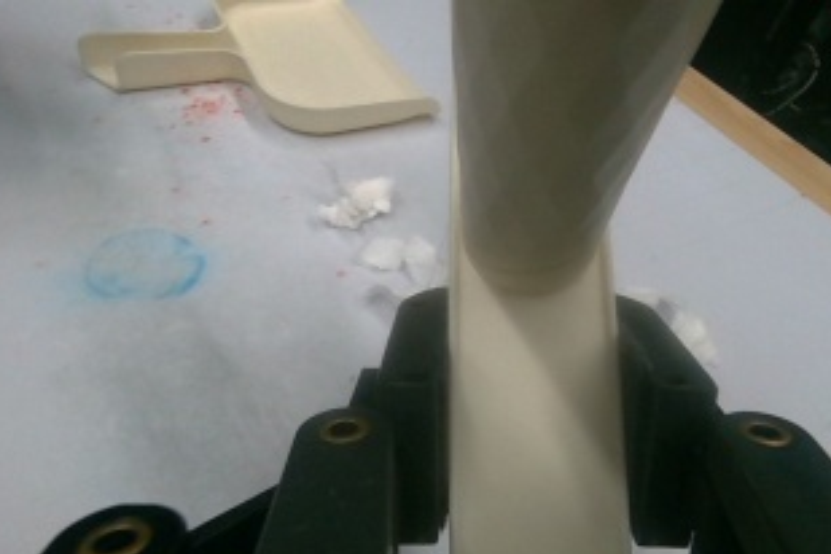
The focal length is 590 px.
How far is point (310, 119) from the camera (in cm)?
33.1
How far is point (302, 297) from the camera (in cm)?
26.4
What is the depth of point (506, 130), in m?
0.069
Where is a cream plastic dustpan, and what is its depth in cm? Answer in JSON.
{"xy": [297, 47], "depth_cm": 40.2}
